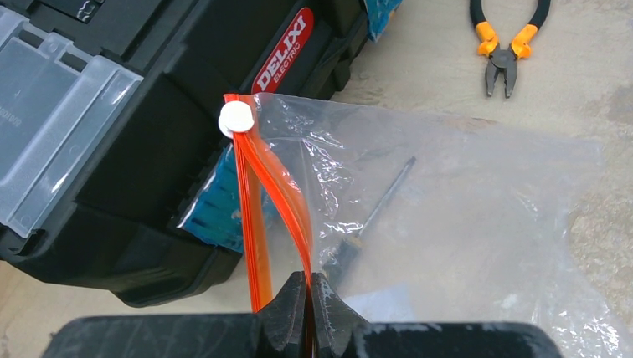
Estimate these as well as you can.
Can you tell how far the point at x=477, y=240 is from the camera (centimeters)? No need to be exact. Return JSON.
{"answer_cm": 33}
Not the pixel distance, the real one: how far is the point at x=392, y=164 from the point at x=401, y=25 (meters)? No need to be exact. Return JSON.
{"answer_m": 0.16}
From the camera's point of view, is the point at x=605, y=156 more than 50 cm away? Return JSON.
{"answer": false}
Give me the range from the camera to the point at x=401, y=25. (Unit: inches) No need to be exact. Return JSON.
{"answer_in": 16}
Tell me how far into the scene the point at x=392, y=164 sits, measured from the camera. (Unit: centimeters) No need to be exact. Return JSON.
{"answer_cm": 37}
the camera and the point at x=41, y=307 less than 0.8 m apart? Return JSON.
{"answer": true}
